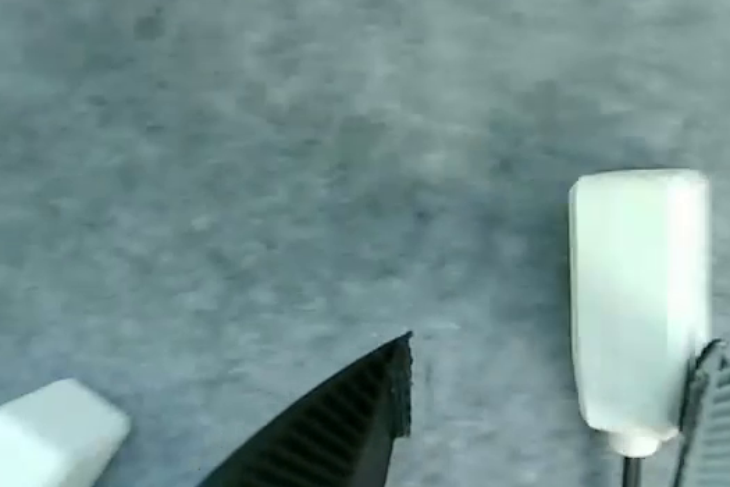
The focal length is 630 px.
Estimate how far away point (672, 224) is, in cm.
11.5
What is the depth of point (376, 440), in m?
0.11
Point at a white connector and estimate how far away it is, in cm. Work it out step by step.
Pixel: (637, 221)
Edges: (572, 314), (708, 312)
Apparent span = √((708 − 572)² + (314 − 312)²) = 136 px
Physical span ≈ 2.7 cm
Depth = focal length × physical span / apparent span = 630 × 2.7 / 136 = 12.5 cm
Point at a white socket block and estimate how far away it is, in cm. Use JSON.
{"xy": [63, 433], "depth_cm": 13.4}
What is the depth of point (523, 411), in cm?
14.2
